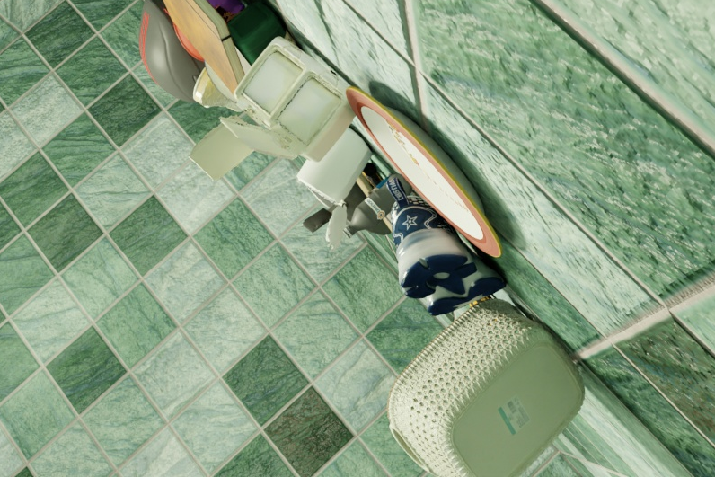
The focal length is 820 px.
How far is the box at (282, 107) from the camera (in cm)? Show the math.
Opposite edges: (193, 97), (347, 98)
Physical span across the view ≈ 17.2 cm
Apparent span = √((347 − 193)² + (98 − 97)²) = 154 px
Depth = focal length × physical span / apparent span = 820 × 17.2 / 154 = 91.6 cm
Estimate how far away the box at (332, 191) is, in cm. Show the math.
Opposite edges: (361, 137), (326, 241)
Physical span across the view ≈ 15.4 cm
Apparent span = √((361 − 326)² + (241 − 137)²) = 110 px
Depth = focal length × physical span / apparent span = 820 × 15.4 / 110 = 114.8 cm
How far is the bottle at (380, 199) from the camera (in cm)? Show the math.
Opposite edges: (349, 235), (411, 186)
Physical span across the view ≈ 10.5 cm
Apparent span = √((411 − 349)² + (235 − 186)²) = 79 px
Depth = focal length × physical span / apparent span = 820 × 10.5 / 79 = 109.0 cm
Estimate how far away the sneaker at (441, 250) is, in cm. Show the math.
Opposite edges: (384, 182), (493, 294)
Physical span across the view ≈ 19.6 cm
Apparent span = √((493 − 384)² + (294 − 182)²) = 156 px
Depth = focal length × physical span / apparent span = 820 × 19.6 / 156 = 103.0 cm
